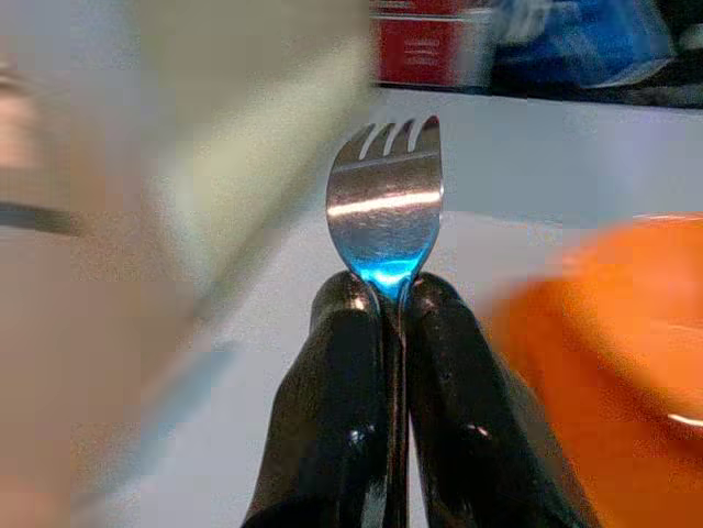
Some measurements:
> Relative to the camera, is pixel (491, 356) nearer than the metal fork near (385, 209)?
Yes
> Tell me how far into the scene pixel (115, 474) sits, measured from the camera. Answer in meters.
Approx. 0.200m
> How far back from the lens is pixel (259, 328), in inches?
Approx. 10.8in
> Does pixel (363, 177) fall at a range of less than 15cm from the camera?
Yes
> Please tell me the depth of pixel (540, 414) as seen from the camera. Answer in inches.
Approx. 2.5in
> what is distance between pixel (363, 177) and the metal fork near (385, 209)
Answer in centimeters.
Approx. 1.2cm
